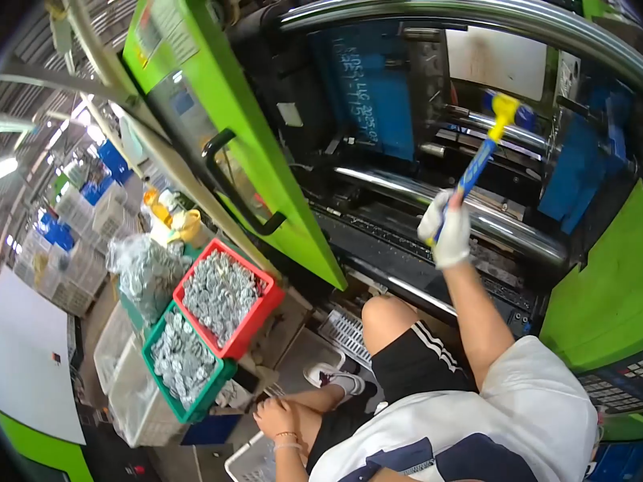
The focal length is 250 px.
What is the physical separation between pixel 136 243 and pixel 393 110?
2.948 feet

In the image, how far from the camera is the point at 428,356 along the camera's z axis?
453 mm

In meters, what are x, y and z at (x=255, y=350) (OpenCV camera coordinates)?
(-0.251, 0.406, 0.834)

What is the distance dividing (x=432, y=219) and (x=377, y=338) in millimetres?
316

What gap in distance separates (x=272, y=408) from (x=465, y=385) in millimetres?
455

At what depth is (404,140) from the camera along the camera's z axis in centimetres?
52.5

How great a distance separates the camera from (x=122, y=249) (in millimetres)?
636

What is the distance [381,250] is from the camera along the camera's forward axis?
2.111 ft

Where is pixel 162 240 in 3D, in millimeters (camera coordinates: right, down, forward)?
(-730, -9, 963)

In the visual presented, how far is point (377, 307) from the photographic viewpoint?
555 mm

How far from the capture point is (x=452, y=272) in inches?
13.08

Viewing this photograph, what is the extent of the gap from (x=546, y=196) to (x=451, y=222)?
273 mm

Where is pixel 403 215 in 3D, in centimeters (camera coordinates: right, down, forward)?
(22.1, -6.9, 64.4)

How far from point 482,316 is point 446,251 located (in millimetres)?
117

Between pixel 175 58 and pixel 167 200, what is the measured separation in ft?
2.662

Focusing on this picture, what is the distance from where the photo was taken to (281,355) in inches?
33.44

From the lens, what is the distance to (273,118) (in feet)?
1.840

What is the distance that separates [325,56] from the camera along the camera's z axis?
0.436 meters
